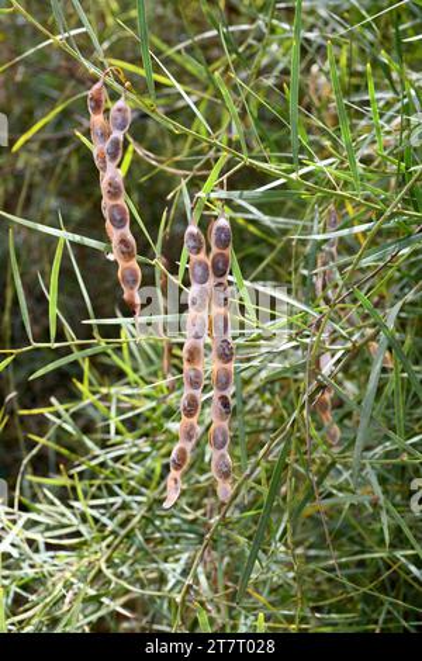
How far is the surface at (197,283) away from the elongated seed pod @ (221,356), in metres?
0.028 metres.
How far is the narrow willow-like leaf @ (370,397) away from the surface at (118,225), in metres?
0.120 metres.
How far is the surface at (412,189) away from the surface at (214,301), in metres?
0.111 metres.
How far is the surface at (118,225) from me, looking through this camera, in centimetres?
66.7 centimetres.
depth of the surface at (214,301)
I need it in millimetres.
670 millimetres.
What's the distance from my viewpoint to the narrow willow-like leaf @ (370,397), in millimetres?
711 millimetres.
